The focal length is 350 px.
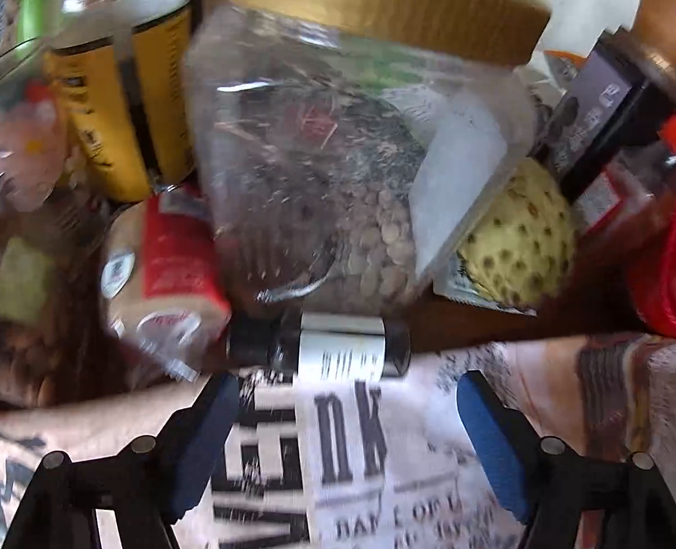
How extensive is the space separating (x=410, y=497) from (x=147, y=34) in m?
0.202

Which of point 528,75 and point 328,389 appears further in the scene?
point 528,75

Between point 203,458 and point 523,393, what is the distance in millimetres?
150

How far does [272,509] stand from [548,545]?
10.8cm

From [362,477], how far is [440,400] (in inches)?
1.94

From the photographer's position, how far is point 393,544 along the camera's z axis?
111 mm

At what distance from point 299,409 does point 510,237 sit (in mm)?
123

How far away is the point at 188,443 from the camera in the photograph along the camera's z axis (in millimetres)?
71

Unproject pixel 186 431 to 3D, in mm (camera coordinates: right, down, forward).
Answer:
(-39, 40, 75)

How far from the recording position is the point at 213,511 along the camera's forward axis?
4.17 inches

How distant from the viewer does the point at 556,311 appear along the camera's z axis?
0.182m

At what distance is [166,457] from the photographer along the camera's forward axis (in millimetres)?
65

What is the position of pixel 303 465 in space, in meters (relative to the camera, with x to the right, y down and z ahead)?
(-0.014, 0.076, 0.123)

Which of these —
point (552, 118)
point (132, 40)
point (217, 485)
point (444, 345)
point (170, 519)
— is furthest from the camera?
point (552, 118)

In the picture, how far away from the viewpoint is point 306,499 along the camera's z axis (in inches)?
4.57

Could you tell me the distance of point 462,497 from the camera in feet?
0.406

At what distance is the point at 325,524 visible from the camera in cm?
11.2

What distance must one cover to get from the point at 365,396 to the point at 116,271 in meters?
0.113

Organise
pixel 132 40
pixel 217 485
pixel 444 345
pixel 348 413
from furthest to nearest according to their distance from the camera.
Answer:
pixel 444 345
pixel 348 413
pixel 217 485
pixel 132 40

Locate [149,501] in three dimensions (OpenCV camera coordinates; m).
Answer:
(-0.039, 0.046, 0.052)

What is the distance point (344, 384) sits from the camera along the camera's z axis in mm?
140

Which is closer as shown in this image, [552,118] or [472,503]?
[472,503]

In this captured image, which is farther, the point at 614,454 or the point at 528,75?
the point at 528,75
